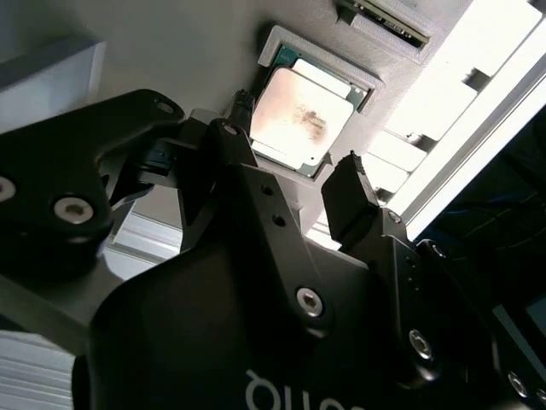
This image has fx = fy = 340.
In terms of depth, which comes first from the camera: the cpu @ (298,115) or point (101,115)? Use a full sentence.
In the depth comparison of the cpu @ (298,115) and point (101,115), the closer one is point (101,115).
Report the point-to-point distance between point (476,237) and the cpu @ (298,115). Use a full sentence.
Measured point to point, point (476,237) and the cpu @ (298,115) are 138.0 centimeters apart.
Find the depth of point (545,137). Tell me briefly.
The scene depth at point (545,137) is 88.1 centimeters.
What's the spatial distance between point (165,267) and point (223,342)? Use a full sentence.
Taking depth into account, point (165,267) and point (223,342) are 2.0 centimeters apart.
